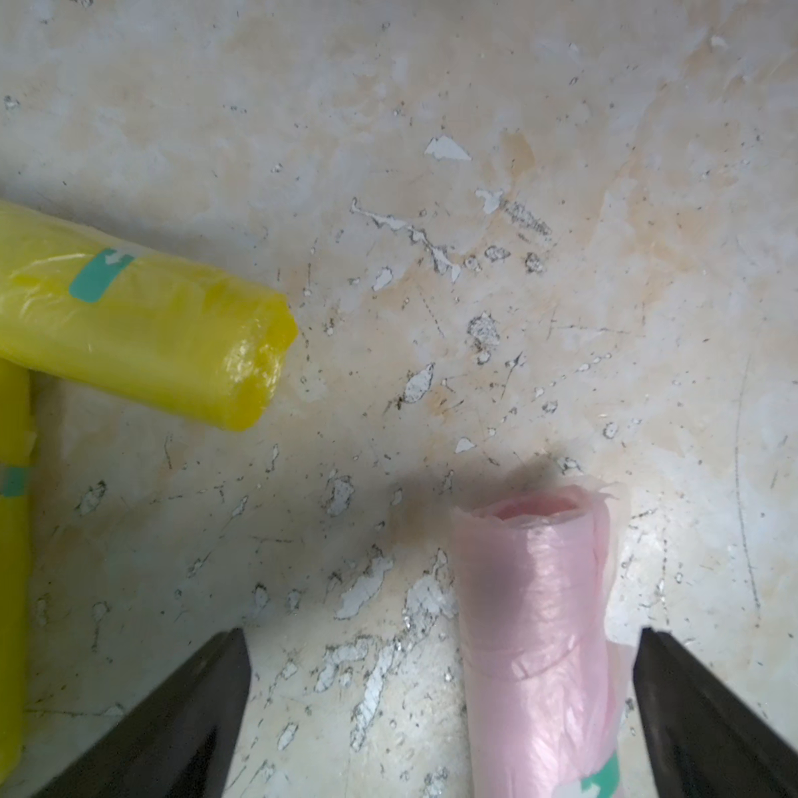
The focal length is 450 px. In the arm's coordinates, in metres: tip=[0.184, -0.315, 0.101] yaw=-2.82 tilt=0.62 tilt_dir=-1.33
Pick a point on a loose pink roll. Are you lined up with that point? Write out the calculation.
Loose pink roll: at (534, 622)
Where the gripper would land if it went straight down: (437, 567)
Error right in the picture ≈ 0.028 m
Error up in the picture ≈ -0.007 m
Picture right, in the arm's axes = (cos(yaw), sin(yaw)) = (cos(-2.82), sin(-2.82)) = (-0.949, -0.316)
Picture up, in the arm's axes = (-sin(yaw), cos(yaw)) = (0.316, -0.949)
Move = error right · picture right + error up · picture up = 0.028 · (-0.949, -0.316) + (-0.007) · (0.316, -0.949) = (-0.029, -0.002) m
Target = tip + move = (0.184, -0.315) + (-0.029, -0.002) = (0.155, -0.317) m
Distance to move = √((-0.029)² + (-0.002)²) = 0.029 m
Lined up (within 0.02 m)? 0.029 ≥ 0.02, so no
